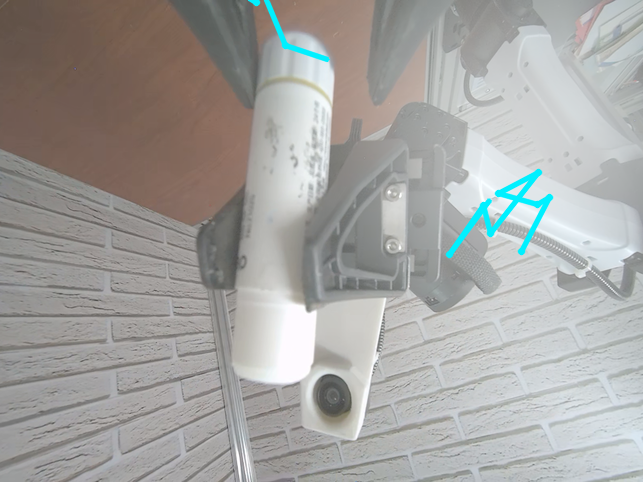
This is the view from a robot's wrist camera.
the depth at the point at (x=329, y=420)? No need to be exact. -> Approx. 138 mm
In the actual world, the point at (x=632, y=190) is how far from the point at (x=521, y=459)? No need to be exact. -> Approx. 508 mm
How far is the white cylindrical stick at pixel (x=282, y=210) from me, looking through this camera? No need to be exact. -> Approx. 71 mm
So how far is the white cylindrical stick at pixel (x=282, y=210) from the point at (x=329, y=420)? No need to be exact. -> Approx. 117 mm
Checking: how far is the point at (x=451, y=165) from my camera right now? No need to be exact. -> Approx. 229 mm
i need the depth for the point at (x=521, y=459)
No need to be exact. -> Approx. 515 mm
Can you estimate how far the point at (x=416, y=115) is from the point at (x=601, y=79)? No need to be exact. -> Approx. 884 mm
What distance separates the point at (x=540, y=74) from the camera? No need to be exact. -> Approx. 335 mm
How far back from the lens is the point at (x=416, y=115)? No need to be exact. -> Approx. 230 mm
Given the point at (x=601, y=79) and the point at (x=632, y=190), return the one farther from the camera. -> The point at (x=601, y=79)
